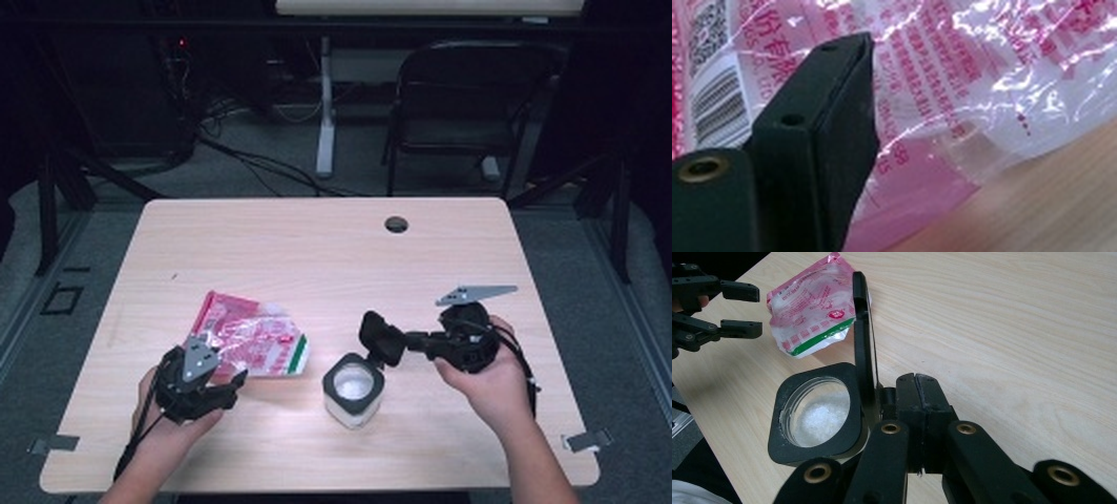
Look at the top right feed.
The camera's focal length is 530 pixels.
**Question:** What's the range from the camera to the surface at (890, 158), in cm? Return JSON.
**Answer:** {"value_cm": 14.2}

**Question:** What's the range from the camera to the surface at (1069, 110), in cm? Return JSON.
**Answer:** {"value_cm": 12.5}

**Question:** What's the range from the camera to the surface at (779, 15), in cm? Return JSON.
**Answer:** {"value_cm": 16.3}

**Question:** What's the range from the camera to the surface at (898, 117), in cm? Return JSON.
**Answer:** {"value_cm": 14.4}

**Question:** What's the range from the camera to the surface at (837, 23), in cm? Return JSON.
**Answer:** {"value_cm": 16.0}

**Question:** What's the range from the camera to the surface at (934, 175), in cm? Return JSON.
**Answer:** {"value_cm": 13.7}

